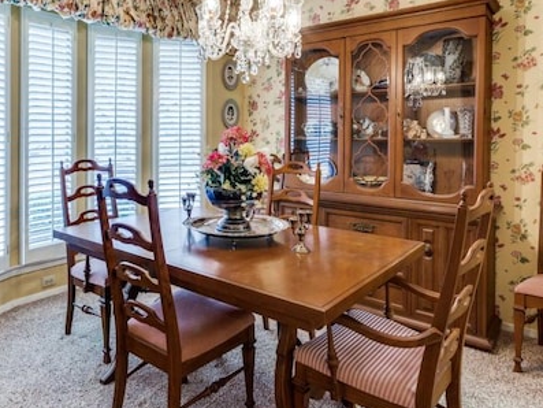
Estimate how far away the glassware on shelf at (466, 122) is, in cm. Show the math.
Edge pixels: (465, 106), (465, 138)
Physical size ≈ 20.8 cm
Apparent size = 138 - 106 = 32 px
Focal length ≈ 420 px
Depth = focal length · physical size / apparent size = 420 · 20.8 / 32 = 273.0 cm
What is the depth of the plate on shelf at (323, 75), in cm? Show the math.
Edge pixels: (321, 57), (321, 94)
Physical size ≈ 30.0 cm
Apparent size = 94 - 57 = 37 px
Depth = focal length · physical size / apparent size = 420 · 30.0 / 37 = 340.5 cm
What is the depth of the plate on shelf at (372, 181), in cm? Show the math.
Edge pixels: (353, 179), (387, 179)
Physical size ≈ 24.7 cm
Apparent size = 387 - 353 = 34 px
Depth = focal length · physical size / apparent size = 420 · 24.7 / 34 = 305.1 cm
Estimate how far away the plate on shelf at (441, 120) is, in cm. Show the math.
Edge pixels: (425, 122), (457, 122)
Physical size ≈ 21.9 cm
Apparent size = 457 - 425 = 32 px
Depth = focal length · physical size / apparent size = 420 · 21.9 / 32 = 287.4 cm
